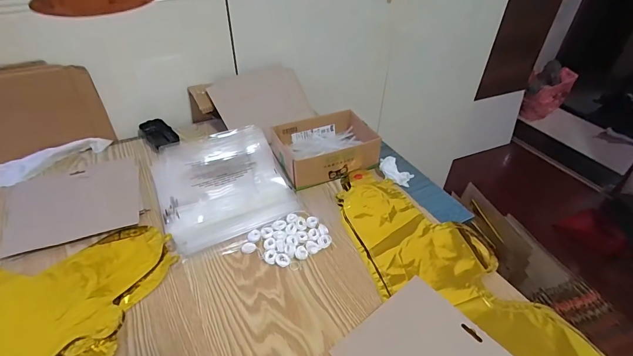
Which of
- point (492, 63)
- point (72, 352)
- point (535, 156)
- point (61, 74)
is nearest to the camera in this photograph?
point (72, 352)

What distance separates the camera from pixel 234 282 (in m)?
0.479

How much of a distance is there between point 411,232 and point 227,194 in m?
0.322

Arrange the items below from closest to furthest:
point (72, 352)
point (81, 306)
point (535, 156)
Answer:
point (72, 352) < point (81, 306) < point (535, 156)

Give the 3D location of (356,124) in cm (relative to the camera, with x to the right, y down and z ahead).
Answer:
(8.4, -11.2, 71.0)

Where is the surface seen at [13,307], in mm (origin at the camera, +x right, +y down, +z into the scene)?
(-398, 170, 443)

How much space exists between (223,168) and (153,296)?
0.266 meters

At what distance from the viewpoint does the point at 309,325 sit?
432mm

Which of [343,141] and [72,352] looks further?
[343,141]

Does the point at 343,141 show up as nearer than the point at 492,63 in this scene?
Yes

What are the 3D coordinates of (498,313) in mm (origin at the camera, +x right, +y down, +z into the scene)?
(238, 178, 442)

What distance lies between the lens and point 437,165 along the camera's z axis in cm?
158.1

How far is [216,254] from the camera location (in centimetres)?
51.4

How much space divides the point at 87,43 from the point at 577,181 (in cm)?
238.7

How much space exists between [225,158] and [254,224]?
0.615 feet

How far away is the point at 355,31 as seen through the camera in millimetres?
1070

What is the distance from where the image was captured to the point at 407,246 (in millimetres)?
527

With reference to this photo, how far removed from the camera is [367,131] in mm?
687

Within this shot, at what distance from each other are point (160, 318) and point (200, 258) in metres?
0.098

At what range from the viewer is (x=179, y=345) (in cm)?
41.0

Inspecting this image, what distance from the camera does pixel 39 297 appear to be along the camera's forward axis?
451 millimetres

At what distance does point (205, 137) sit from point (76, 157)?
0.260 m

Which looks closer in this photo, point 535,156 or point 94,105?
point 94,105
